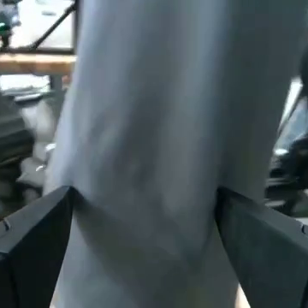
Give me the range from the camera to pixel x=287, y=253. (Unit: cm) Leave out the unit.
7.1
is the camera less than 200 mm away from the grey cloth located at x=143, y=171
Yep
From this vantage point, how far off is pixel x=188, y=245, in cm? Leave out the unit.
10.8
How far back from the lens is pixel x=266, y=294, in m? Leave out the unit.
0.079
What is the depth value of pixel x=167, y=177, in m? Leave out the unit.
0.104
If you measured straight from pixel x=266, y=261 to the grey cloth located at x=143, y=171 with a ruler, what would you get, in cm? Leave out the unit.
4.9
